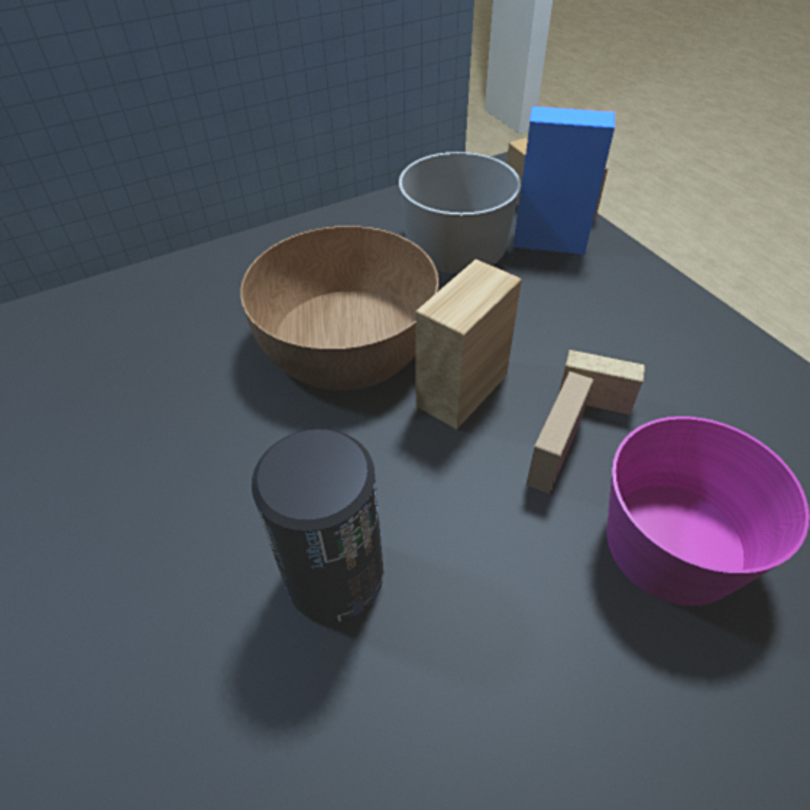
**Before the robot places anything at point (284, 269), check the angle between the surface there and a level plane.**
81 deg

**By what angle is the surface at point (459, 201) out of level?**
85 deg

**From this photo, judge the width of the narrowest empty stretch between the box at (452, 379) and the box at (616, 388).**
0.046m

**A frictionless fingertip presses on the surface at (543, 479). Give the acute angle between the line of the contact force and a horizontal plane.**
0 deg

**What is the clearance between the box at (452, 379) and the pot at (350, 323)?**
0.018m

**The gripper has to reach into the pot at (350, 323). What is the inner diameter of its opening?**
0.164m

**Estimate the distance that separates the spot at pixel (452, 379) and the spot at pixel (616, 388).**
0.136m

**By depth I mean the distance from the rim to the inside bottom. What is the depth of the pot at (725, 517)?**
0.064m

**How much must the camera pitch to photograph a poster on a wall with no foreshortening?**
49 deg

